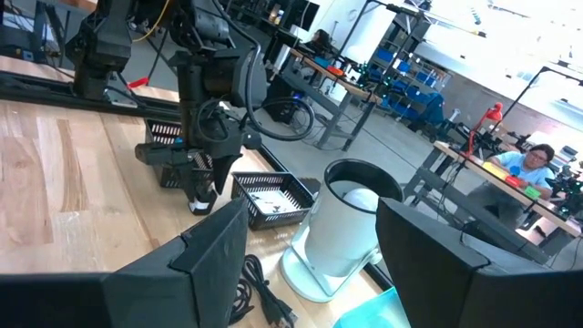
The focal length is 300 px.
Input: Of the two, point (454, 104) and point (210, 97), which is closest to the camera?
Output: point (210, 97)
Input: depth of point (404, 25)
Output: roughly 4.665 m
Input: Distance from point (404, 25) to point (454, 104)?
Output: roughly 1.466 m
